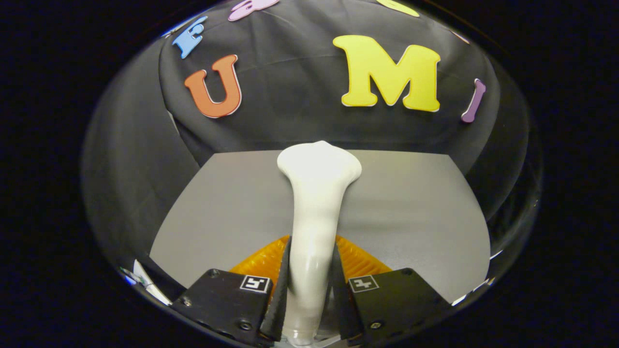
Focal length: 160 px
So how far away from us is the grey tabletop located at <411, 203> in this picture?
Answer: Maybe 178 mm.
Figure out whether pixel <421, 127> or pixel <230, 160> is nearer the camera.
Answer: Pixel <230, 160> is nearer.
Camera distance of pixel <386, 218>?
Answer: About 168 mm.
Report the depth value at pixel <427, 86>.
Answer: 301 mm from the camera.
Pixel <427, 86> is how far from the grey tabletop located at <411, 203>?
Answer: Approximately 448 mm.
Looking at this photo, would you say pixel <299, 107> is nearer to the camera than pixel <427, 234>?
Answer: no
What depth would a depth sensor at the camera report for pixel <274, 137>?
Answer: It's roughly 571 mm from the lens.
